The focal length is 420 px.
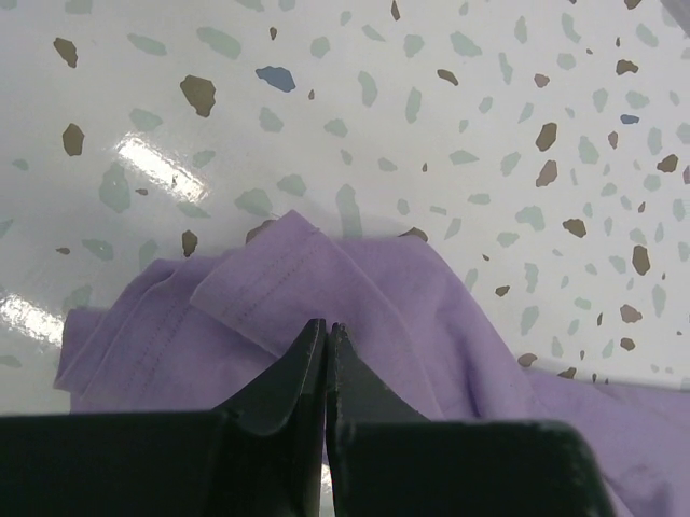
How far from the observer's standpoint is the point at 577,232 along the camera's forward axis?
0.879 feet

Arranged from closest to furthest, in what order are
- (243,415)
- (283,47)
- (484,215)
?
(243,415) → (283,47) → (484,215)

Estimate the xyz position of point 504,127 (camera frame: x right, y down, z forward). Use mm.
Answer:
(90, -80, 248)

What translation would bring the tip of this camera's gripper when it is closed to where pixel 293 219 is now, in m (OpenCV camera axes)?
(-0.017, -0.043, 0.034)

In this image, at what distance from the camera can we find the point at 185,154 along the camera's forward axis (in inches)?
7.75

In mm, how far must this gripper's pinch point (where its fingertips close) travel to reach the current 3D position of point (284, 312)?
37

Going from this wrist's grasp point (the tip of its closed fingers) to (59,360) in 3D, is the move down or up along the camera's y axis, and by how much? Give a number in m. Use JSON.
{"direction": "down", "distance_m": 0.019}

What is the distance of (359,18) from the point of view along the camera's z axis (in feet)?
0.720

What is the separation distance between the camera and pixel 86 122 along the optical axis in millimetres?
184

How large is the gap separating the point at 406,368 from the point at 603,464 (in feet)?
0.549

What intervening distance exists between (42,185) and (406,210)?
172 millimetres

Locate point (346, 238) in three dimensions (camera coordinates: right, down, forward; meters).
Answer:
(-0.003, -0.012, 0.222)

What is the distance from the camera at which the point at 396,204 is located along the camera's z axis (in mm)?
230

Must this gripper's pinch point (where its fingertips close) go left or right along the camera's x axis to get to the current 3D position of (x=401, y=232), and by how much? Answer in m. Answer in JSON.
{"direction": "right", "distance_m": 0.035}

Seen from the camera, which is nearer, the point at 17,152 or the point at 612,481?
the point at 17,152

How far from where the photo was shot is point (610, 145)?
27.3cm

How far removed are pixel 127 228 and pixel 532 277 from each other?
0.226 m

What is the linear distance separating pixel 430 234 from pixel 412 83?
0.083 metres

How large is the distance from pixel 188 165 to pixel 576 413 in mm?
265

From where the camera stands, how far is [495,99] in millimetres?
246

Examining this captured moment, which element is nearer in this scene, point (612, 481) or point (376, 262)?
point (376, 262)

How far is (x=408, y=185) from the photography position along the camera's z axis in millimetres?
231

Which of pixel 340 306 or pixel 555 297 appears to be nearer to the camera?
pixel 340 306

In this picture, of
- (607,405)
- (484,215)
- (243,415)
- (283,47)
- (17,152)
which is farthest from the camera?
(607,405)

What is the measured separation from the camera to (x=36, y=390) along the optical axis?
0.598 ft

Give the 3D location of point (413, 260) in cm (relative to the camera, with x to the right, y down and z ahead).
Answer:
(3.1, -0.1, 21.6)

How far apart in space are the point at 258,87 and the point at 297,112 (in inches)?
0.86
